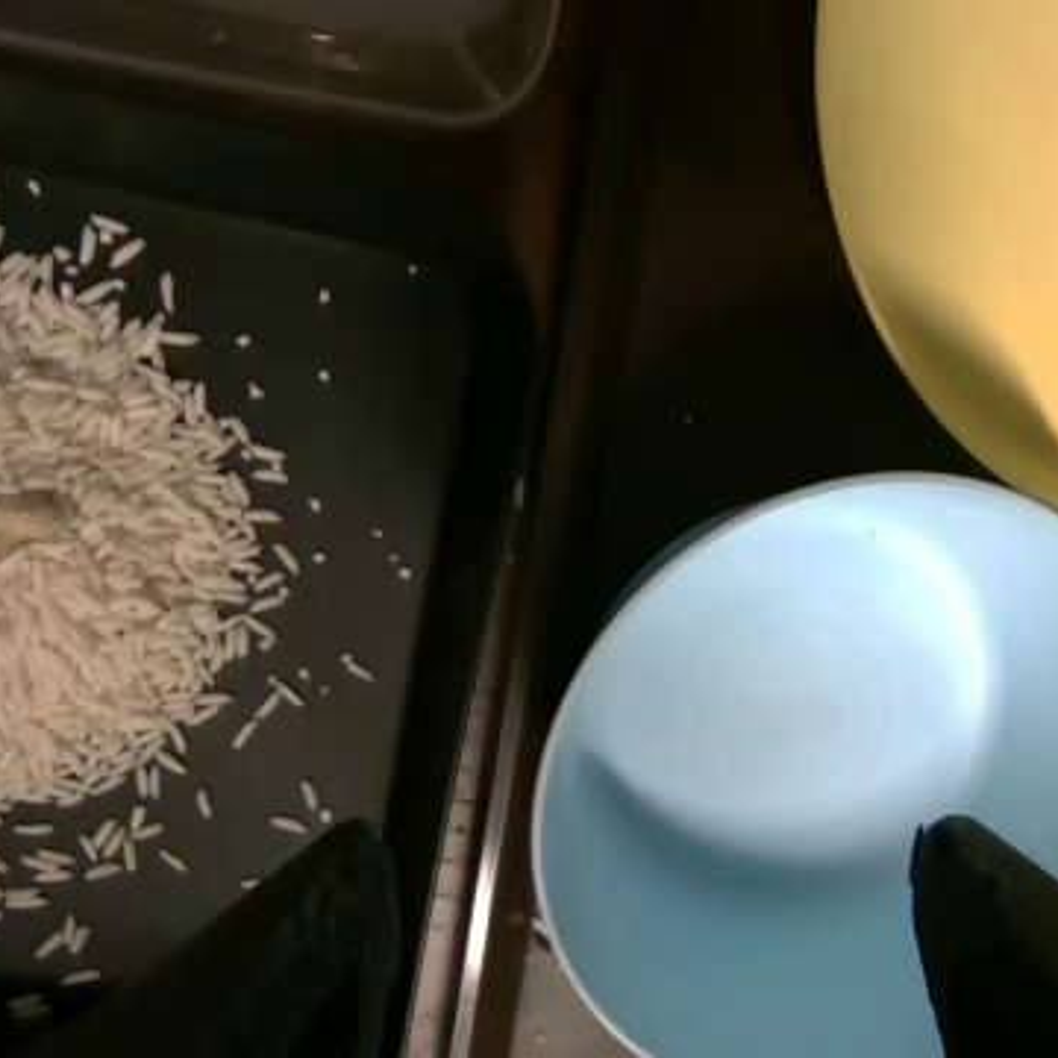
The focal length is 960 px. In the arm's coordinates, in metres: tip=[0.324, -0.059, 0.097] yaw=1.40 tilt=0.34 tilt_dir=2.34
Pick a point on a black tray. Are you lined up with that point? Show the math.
Black tray: pixel (395, 436)
Going straight down, the gripper lands at: (567, 680)
Offset right in the image ≈ -0.026 m
Offset up in the image ≈ 0.035 m
Image right, in the arm's axes = (cos(yaw), sin(yaw)) = (cos(1.40), sin(1.40)) = (0.170, 0.985)
Image up, in the arm's axes = (-sin(yaw), cos(yaw)) = (-0.985, 0.170)
Move = offset right × image right + offset up × image up = -0.026 × (0.170, 0.985) + 0.035 × (-0.985, 0.170) = (-0.039, -0.020) m
Target = tip + move = (0.324, -0.059) + (-0.039, -0.020) = (0.285, -0.079) m
Length of the move = √((-0.039)² + (-0.020)²) = 0.044 m
Lined up (within 0.02 m)? 0.044 ≥ 0.02, so no
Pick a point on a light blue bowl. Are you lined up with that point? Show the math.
Light blue bowl: pixel (880, 665)
Going straight down, the gripper lands at: (567, 680)
Offset right in the image ≈ 0.075 m
Offset up in the image ≈ -0.016 m
Image right, in the arm's axes = (cos(yaw), sin(yaw)) = (cos(1.40), sin(1.40)) = (0.170, 0.985)
Image up, in the arm's axes = (-sin(yaw), cos(yaw)) = (-0.985, 0.170)
Move = offset right × image right + offset up × image up = 0.075 × (0.170, 0.985) + (-0.016) × (-0.985, 0.170) = (0.029, 0.071) m
Target = tip + move = (0.324, -0.059) + (0.029, 0.071) = (0.353, 0.012) m
Length of the move = √(0.029² + 0.071²) = 0.077 m
Lined up (within 0.02 m)? 0.077 ≥ 0.02, so no
